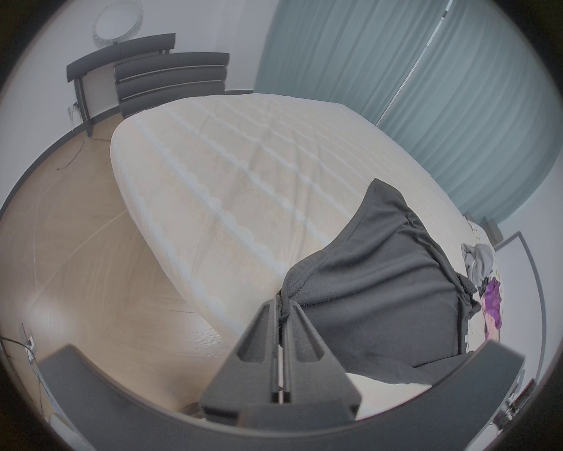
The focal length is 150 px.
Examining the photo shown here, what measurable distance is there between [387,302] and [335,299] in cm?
8.1

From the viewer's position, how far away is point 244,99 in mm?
406

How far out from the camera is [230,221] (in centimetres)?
17.4

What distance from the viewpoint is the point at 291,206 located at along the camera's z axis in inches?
8.38

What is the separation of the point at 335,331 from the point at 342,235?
13.0 cm

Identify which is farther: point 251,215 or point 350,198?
point 350,198

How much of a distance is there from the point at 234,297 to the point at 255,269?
0.117 feet

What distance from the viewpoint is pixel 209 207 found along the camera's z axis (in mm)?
175

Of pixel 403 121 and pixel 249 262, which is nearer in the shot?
pixel 249 262

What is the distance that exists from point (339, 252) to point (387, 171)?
430mm

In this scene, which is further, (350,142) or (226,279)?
(350,142)

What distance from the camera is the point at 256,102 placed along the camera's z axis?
408 mm

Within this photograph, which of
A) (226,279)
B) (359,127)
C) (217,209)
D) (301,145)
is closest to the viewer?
(226,279)

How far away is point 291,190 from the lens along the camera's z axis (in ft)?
0.754

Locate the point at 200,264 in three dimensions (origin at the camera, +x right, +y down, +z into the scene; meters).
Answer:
(-0.084, 0.040, 0.144)

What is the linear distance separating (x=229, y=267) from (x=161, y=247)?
3.47 inches

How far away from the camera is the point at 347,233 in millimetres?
214

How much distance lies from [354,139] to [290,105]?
0.274 meters

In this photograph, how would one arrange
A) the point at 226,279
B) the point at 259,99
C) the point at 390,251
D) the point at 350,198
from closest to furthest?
1. the point at 226,279
2. the point at 390,251
3. the point at 350,198
4. the point at 259,99

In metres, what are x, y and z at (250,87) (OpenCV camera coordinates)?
(-0.425, -1.907, 1.625)

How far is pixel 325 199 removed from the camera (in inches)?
9.59

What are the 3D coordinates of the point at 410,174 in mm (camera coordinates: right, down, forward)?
(582, -229, 534)

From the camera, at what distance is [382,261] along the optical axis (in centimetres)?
17.9
